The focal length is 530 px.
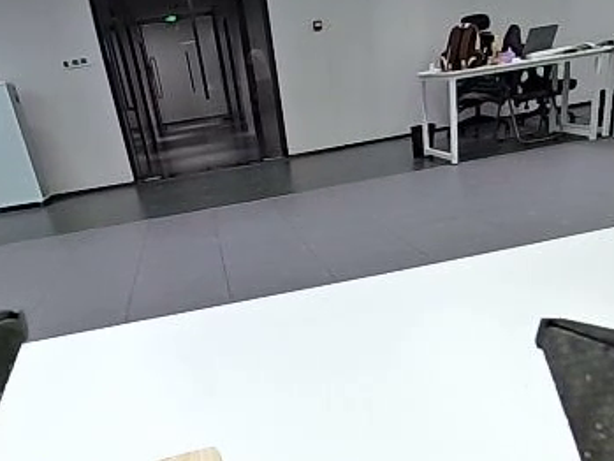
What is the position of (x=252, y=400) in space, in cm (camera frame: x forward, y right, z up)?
(33.9, -3.6, -11.1)

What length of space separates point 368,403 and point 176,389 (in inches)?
5.35

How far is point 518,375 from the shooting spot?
1.097 feet

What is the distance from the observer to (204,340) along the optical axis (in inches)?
17.17

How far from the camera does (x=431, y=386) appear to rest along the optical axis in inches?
13.11

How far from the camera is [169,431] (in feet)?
1.037

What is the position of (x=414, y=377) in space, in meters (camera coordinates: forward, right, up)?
(0.345, 0.070, -0.097)

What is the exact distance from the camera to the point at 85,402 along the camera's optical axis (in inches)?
14.25

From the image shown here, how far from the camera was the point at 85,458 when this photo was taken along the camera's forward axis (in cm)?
30.0

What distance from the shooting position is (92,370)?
0.406 metres

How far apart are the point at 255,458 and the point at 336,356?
0.119m

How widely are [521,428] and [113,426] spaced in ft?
0.807

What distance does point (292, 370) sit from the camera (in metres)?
0.372

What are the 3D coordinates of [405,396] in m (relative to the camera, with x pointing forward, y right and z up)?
(0.325, 0.061, -0.103)

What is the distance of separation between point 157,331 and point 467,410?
10.89 inches

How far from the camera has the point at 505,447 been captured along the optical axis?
26.9 centimetres
